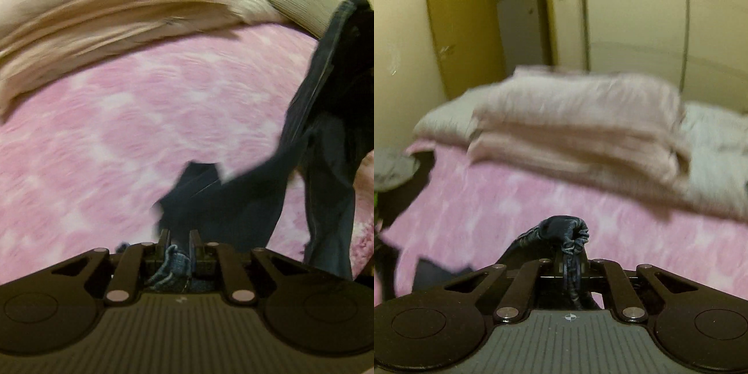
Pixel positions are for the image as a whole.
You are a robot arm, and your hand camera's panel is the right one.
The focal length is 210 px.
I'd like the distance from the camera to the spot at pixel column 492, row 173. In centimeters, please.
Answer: 73.0 centimeters
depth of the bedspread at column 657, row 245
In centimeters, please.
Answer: 47.4 centimeters
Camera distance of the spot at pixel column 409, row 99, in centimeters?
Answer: 153.6 centimeters
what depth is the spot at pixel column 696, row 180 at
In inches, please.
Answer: 19.2 inches
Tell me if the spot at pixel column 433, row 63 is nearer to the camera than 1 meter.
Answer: nope
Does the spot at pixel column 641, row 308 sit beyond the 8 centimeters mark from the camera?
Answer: nope
